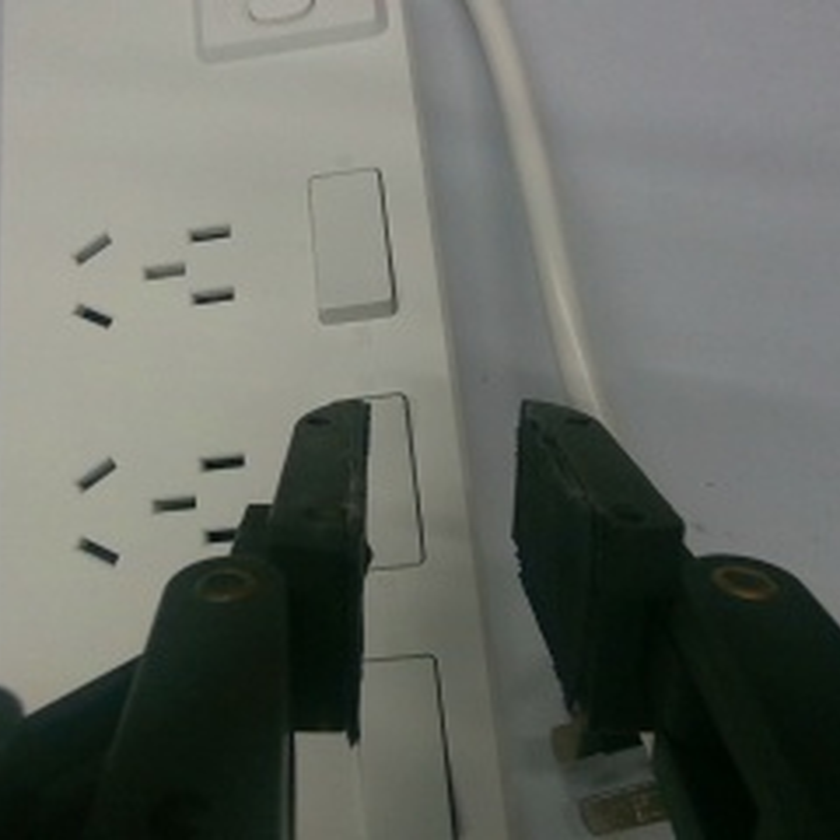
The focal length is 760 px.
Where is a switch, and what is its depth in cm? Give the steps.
Pixel: (348, 218)
Edges: (315, 251), (388, 242)
Span in the image = sqrt((388 - 315)^2 + (251 - 242)^2) = 74 px
Physical span ≈ 1.3 cm
Distance from the camera = focal length * physical span / span in the image = 760 * 1.3 / 74 = 13.4 cm
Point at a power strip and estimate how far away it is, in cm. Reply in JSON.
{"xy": [225, 295], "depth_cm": 14.1}
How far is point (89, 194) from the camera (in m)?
0.148
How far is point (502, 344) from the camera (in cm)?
15.6
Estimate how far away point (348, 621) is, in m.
0.075
